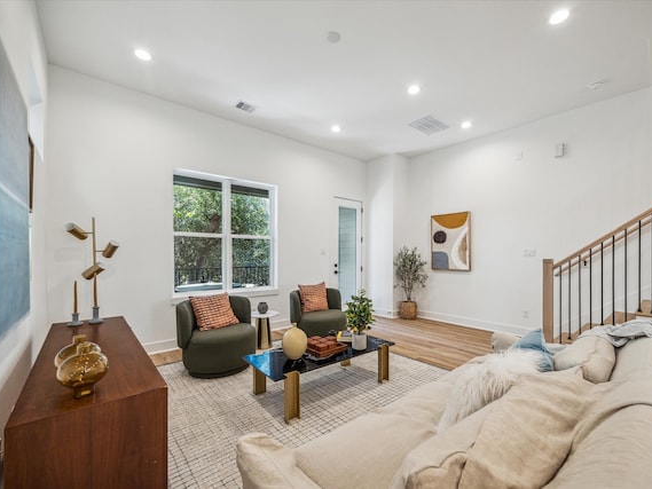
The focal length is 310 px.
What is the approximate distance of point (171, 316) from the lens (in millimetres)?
3972

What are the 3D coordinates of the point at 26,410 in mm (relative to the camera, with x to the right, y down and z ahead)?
(-1081, 602, 1159)

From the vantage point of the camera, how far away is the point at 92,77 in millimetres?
3505

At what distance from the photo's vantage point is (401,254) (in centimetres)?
584

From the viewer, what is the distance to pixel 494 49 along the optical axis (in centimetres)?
284

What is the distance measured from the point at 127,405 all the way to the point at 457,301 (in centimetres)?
505

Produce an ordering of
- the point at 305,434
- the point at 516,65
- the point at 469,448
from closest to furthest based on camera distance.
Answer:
the point at 469,448, the point at 305,434, the point at 516,65

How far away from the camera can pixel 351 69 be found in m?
3.22

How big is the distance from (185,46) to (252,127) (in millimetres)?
1845

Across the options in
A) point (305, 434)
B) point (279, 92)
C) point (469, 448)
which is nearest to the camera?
point (469, 448)

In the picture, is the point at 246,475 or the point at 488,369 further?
the point at 488,369

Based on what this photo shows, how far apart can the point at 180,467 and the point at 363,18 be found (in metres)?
3.46

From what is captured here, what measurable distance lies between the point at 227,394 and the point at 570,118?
5314 mm

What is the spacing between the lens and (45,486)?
1.10m

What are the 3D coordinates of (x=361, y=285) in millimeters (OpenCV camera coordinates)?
(739, 839, 6217)

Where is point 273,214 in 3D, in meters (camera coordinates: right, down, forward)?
(-0.85, -0.49, 5.05)

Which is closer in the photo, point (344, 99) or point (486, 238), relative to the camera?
point (344, 99)

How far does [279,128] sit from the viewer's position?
4.82 meters

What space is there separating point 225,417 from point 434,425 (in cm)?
168

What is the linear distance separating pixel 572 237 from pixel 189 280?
522 cm

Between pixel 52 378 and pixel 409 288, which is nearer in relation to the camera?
pixel 52 378

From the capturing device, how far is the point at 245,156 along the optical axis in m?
4.68

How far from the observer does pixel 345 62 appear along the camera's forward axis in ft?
10.2
